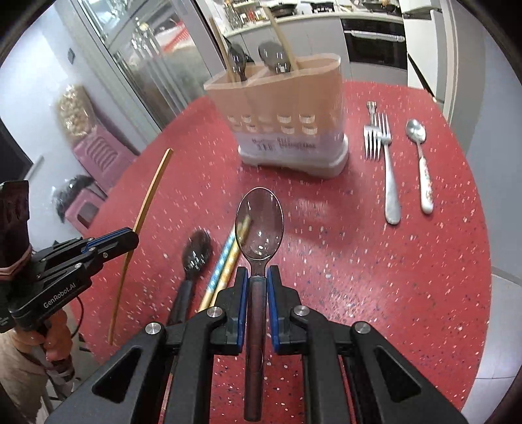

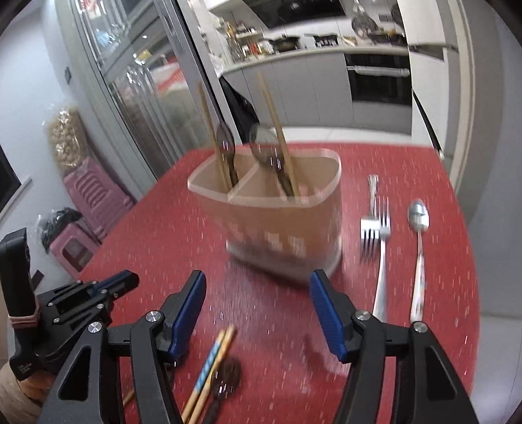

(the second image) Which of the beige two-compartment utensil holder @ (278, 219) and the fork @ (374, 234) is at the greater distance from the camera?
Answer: the fork
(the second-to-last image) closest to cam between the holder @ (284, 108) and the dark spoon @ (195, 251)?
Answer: the holder
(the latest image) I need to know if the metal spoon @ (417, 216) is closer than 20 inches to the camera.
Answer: yes
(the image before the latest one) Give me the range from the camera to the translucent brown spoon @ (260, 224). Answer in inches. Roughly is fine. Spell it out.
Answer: five inches
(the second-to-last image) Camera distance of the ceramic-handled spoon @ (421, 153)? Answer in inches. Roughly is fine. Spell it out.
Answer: seven inches
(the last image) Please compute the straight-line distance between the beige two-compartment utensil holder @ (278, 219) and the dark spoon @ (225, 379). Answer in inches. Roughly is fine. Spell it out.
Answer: seven inches
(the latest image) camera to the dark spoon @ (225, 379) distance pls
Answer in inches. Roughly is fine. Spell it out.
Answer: seven inches
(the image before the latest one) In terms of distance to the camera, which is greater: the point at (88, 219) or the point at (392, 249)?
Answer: the point at (88, 219)
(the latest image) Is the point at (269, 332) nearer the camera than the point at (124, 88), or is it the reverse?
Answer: the point at (269, 332)
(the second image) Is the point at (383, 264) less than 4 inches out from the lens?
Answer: no
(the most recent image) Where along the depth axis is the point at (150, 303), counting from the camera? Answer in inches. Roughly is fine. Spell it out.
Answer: eleven inches
